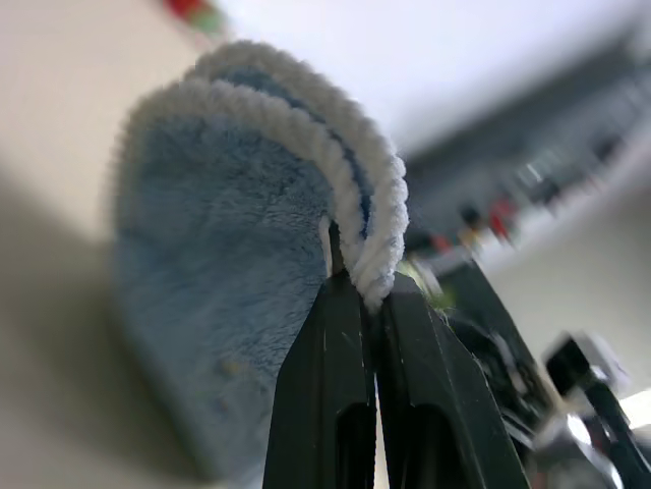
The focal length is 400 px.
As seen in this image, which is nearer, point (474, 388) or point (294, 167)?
point (474, 388)

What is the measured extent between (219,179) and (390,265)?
0.055 meters

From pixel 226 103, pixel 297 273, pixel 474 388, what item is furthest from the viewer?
pixel 297 273

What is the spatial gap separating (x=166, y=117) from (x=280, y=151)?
32 mm

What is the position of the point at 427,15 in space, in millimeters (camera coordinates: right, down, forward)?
(211, -474, 814)

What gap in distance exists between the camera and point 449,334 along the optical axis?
70 mm

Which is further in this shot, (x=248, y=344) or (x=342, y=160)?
(x=248, y=344)

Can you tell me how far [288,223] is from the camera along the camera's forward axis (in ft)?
0.347

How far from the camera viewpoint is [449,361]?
0.065m

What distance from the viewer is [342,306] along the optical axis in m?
0.072

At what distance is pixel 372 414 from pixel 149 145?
88mm

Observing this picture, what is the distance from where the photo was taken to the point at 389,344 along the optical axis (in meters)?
0.068

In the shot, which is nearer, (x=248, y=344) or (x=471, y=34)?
(x=248, y=344)

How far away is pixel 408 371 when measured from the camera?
63mm

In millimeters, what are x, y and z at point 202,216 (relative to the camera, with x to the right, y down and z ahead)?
(-36, -9, 119)

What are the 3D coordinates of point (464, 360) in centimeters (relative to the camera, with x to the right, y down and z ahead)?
(2.3, 1.9, 6.7)

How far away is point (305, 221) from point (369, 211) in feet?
0.090

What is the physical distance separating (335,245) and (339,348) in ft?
0.081

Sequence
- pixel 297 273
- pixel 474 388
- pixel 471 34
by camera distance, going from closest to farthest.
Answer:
pixel 474 388, pixel 297 273, pixel 471 34

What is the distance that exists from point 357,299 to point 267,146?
1.58 inches

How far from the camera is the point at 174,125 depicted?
98 mm

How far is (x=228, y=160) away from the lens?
10.0 cm

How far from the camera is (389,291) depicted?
0.249ft
